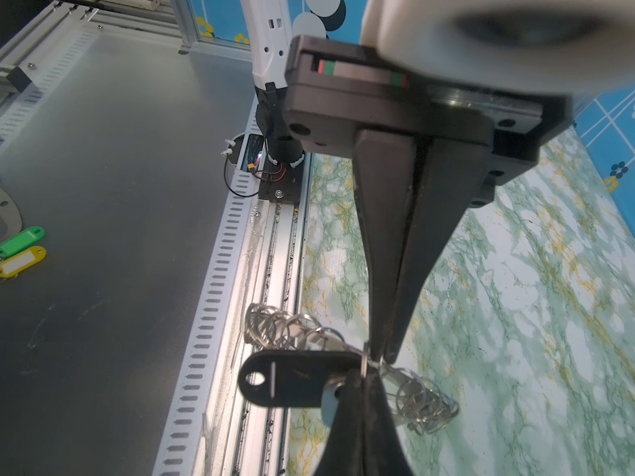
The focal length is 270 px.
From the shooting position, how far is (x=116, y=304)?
1.289 ft

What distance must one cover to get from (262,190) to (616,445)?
0.643 meters

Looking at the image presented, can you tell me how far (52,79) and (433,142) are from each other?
0.745 meters

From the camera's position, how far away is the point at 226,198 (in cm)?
47.4

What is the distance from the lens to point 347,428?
6.6 centimetres

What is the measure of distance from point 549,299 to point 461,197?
1.640ft

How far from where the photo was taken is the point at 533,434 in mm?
331

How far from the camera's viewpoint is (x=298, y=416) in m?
0.344

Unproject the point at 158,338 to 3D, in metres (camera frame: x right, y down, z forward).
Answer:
(-0.195, 0.118, 0.376)

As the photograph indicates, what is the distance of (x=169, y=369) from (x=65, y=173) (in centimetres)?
33.9

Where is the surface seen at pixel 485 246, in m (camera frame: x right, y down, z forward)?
(0.315, 0.015, 0.456)

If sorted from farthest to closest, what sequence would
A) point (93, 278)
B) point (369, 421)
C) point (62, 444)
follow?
point (93, 278)
point (62, 444)
point (369, 421)

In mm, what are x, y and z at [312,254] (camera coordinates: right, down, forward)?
(-3, 25, 437)

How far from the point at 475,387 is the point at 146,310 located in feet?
1.505

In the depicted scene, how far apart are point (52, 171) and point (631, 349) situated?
974 mm

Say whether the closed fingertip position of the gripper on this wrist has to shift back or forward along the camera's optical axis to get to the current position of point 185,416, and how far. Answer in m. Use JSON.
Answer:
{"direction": "forward", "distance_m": 0.247}

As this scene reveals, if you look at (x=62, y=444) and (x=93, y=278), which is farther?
(x=93, y=278)

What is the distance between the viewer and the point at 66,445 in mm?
331

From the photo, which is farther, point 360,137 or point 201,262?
point 201,262

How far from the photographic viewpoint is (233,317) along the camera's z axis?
1.282 ft

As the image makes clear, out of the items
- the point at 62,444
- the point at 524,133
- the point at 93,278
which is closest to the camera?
the point at 524,133

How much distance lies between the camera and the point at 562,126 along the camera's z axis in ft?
0.275

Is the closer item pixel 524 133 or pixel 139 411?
pixel 524 133

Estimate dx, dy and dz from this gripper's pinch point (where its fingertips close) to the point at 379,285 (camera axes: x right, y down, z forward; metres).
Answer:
(0.010, -0.031, 0.003)

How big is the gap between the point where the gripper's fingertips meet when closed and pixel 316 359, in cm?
1.6

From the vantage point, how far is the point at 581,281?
431 millimetres

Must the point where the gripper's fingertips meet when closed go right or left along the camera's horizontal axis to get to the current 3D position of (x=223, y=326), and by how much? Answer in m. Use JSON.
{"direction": "left", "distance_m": 0.135}
